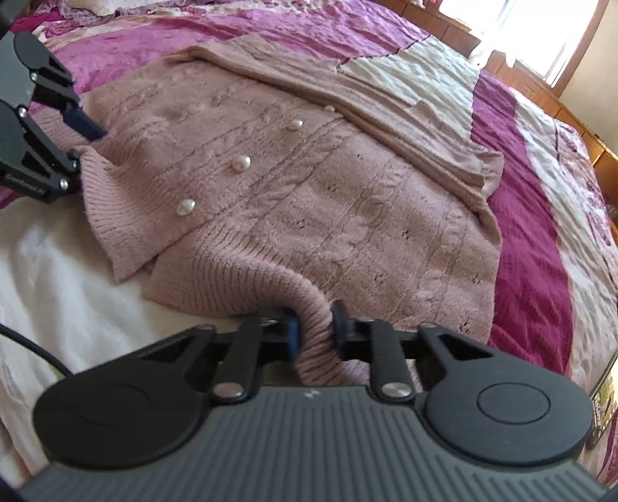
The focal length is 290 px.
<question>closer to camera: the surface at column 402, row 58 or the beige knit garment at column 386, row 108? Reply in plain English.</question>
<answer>The beige knit garment at column 386, row 108 is closer.</answer>
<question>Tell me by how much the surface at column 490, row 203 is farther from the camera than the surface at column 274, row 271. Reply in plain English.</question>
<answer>The surface at column 490, row 203 sits 17.9 cm further back.</answer>
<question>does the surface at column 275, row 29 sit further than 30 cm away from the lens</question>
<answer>yes</answer>
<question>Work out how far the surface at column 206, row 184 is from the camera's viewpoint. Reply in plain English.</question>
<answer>It's roughly 18.3 cm from the lens.</answer>
